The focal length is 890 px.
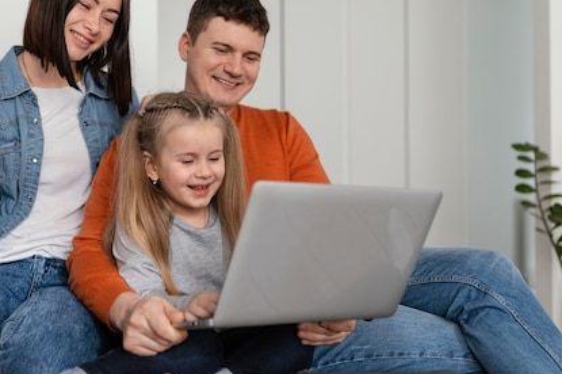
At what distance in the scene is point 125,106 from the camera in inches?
85.9

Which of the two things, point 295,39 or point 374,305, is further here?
point 295,39

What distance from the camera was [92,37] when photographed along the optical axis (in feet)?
6.74

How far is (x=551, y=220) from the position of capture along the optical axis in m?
3.21

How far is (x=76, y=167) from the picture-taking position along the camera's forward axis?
6.84ft

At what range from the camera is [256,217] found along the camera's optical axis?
4.52ft

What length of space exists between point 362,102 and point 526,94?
2.78 feet

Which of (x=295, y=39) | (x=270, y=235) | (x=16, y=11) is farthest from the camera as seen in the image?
(x=295, y=39)

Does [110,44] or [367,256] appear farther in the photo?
[110,44]

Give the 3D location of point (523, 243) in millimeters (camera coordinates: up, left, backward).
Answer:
(-289, -1245, -4597)

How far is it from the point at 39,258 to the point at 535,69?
90.3 inches

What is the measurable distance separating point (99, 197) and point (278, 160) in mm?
481

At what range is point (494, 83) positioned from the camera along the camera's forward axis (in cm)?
450

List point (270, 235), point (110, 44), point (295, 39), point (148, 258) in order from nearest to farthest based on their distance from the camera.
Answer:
1. point (270, 235)
2. point (148, 258)
3. point (110, 44)
4. point (295, 39)

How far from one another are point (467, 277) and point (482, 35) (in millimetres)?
2843

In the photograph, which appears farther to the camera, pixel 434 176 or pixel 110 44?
pixel 434 176

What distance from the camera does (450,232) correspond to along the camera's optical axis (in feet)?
14.9

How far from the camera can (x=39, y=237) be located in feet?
6.56

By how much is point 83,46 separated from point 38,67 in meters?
0.16

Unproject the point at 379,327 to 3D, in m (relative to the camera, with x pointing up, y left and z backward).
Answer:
(-0.29, -0.21, -1.86)

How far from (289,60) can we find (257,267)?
2979mm

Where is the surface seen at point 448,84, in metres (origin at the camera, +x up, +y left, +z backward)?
(0.52, -0.86, -4.56)

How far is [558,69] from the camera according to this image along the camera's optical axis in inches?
135
